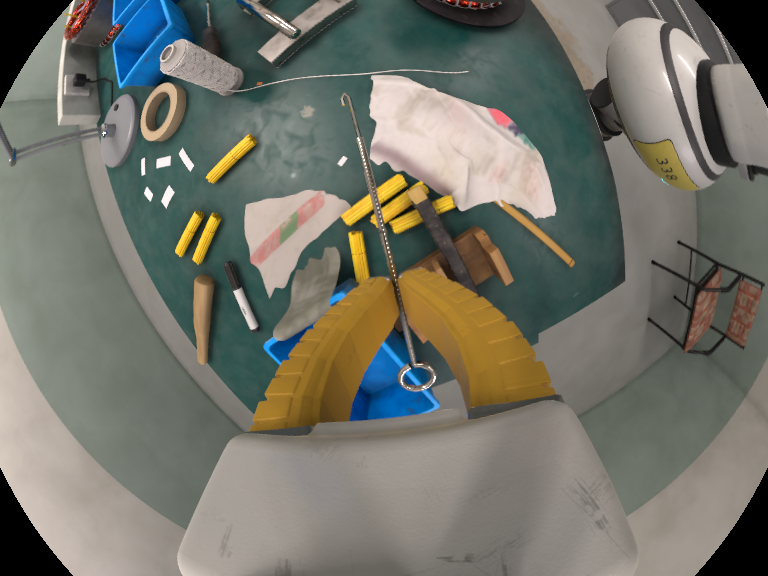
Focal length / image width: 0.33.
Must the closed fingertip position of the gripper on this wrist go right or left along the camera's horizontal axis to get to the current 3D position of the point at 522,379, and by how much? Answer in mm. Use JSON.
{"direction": "right", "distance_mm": 28}

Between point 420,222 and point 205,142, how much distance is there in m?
0.376

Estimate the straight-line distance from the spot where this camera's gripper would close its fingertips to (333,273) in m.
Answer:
0.203

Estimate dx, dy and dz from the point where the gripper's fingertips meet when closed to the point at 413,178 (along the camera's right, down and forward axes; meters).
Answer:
(0.031, -0.153, 0.156)

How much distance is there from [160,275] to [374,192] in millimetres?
536

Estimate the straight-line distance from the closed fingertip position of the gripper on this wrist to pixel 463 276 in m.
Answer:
0.193

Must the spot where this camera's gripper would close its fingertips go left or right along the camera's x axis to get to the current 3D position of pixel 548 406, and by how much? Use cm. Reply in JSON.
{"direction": "right", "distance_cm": 2.4}

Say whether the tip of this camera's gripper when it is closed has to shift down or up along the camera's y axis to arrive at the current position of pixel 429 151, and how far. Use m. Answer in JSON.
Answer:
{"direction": "up", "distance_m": 0.187}

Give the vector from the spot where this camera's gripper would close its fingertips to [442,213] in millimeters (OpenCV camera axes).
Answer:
(73, -108, 173)

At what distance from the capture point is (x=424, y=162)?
31.4cm

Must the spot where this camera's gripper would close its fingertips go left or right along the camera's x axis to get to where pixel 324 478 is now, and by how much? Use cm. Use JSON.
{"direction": "left", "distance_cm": 2.1}

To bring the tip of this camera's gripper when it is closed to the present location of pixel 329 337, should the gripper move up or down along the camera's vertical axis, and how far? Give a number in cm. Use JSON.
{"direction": "down", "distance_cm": 1.8}

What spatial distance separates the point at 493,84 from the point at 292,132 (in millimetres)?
298

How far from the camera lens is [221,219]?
0.351m

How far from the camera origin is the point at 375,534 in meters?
0.026

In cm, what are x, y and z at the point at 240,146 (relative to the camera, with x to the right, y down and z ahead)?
(-20.8, -20.5, 28.9)

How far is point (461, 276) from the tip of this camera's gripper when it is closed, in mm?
192

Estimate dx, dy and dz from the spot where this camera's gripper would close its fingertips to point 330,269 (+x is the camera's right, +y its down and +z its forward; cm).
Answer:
(-8.6, -3.0, 19.1)

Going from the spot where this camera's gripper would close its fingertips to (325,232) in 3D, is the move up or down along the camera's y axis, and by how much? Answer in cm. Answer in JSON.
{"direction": "up", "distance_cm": 8.4}

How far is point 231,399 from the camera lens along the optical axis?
1634mm
